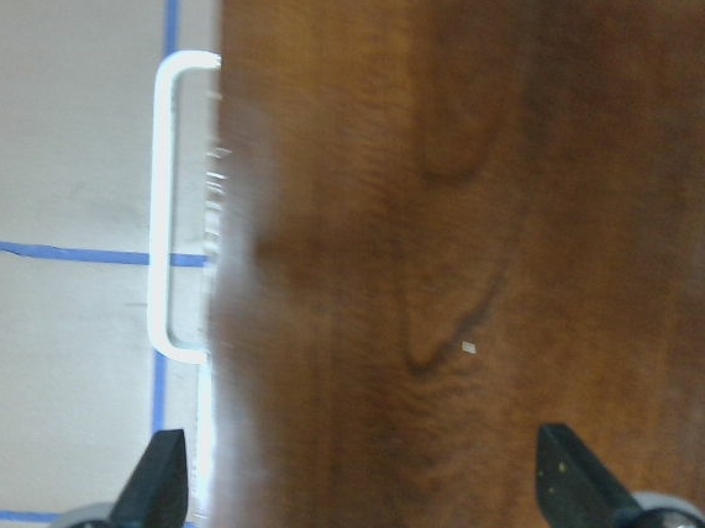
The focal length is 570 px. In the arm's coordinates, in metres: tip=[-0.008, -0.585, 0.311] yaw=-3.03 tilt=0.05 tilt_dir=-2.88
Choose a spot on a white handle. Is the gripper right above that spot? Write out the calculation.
White handle: at (168, 206)
Going straight down, the gripper lands at: (329, 335)
Offset right in the picture ≈ -0.114 m
Offset up in the picture ≈ 0.050 m
Picture right, in the arm's axes = (cos(yaw), sin(yaw)) = (cos(-3.03), sin(-3.03)) = (-0.994, -0.111)
Picture up, in the arm's axes = (-sin(yaw), cos(yaw)) = (0.111, -0.994)
Move = offset right * picture right + offset up * picture up = -0.114 * (-0.994, -0.111) + 0.050 * (0.111, -0.994) = (0.119, -0.037) m
Goal = tip + move = (-0.008, -0.585) + (0.119, -0.037) = (0.111, -0.622) m
Length of the move = sqrt(0.119^2 + (-0.037)^2) = 0.125 m
Lined up (within 0.02 m)? 0.125 >= 0.02, so no
